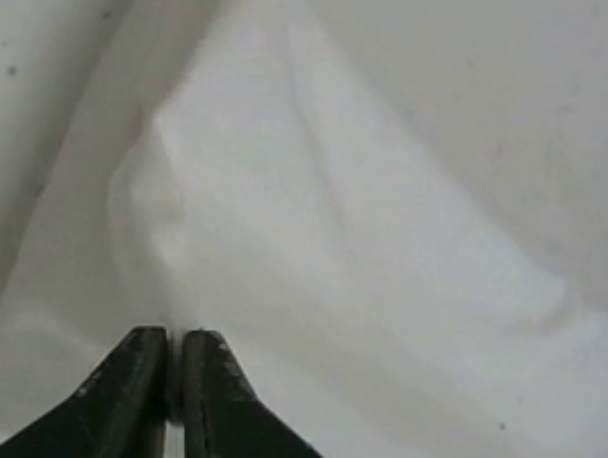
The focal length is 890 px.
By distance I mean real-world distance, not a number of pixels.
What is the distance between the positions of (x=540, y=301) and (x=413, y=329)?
10.2 cm

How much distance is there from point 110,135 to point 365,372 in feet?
0.406

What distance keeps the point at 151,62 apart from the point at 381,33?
0.343ft

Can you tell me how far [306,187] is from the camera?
247mm

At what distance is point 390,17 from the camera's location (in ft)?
0.944

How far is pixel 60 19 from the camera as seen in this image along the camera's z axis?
18.4 centimetres

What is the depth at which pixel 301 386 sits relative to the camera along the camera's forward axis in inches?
10.04

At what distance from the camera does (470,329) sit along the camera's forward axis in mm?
330

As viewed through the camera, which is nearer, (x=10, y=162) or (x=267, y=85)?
(x=10, y=162)

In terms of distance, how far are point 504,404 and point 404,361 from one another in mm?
85

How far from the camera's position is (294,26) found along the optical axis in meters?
0.241

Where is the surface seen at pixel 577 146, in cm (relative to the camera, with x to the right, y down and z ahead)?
(12.4, -3.7, 42.4)

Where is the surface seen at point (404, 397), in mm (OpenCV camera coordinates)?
(33, 56, 300)

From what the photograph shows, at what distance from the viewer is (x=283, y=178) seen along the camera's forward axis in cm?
23.9

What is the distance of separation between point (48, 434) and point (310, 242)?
15.8 centimetres

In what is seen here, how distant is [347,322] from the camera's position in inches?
10.47

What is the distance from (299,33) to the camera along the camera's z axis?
0.799 feet

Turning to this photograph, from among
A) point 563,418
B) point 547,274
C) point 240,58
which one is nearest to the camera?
point 240,58

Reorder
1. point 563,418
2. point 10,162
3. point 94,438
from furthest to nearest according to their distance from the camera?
point 563,418 → point 10,162 → point 94,438

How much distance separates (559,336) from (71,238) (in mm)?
272

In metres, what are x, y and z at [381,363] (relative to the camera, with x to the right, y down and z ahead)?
(0.024, 0.043, 0.285)

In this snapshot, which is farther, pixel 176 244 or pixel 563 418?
pixel 563 418

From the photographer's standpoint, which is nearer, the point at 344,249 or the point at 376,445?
the point at 344,249
